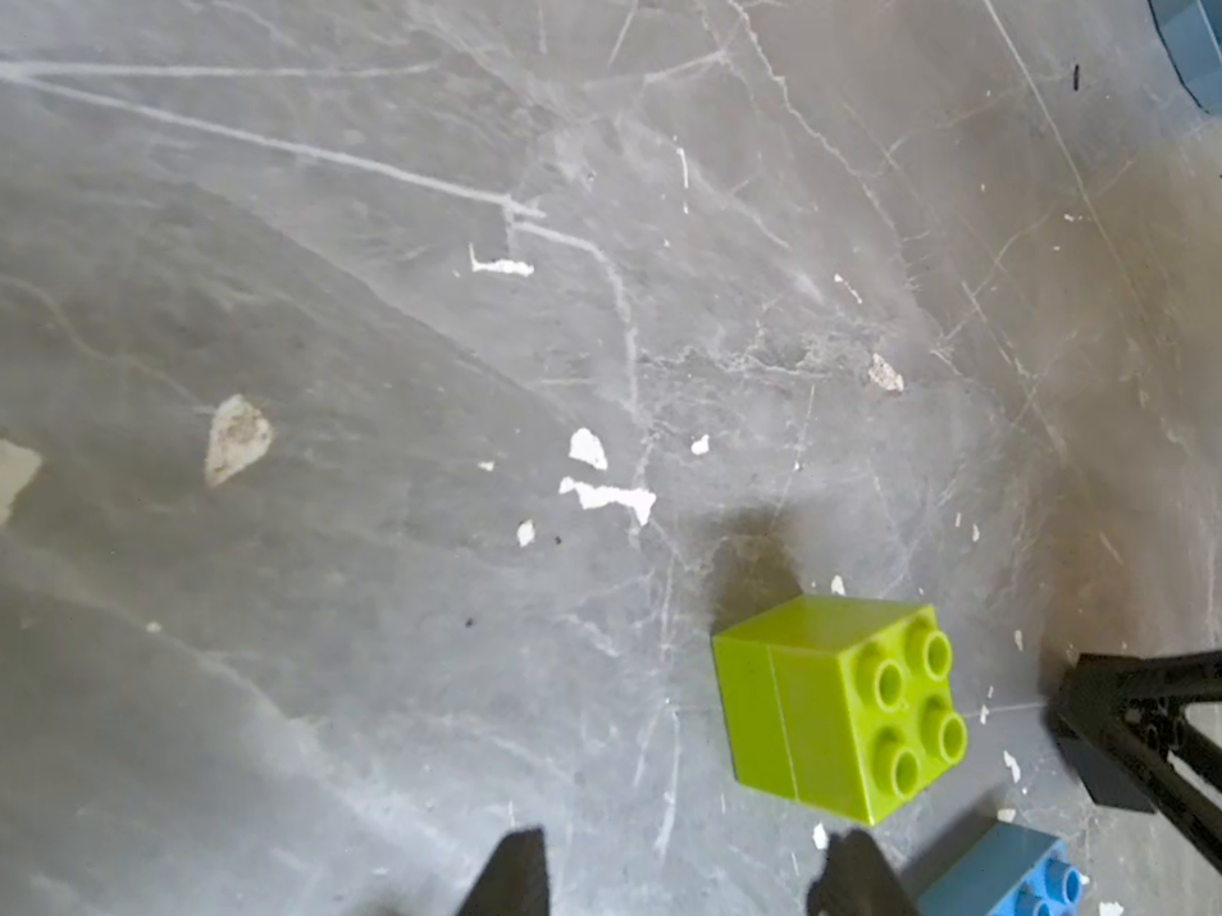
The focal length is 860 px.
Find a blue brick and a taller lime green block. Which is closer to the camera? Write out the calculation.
Blue brick: at (995, 910), depth ~ 21.4 cm
Taller lime green block: at (834, 669), depth ~ 16.3 cm
Compare the depths: 16.3 < 21.4
Closer to the camera: taller lime green block
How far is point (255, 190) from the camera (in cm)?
14.3
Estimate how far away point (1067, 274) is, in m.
0.317
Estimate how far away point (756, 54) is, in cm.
22.5
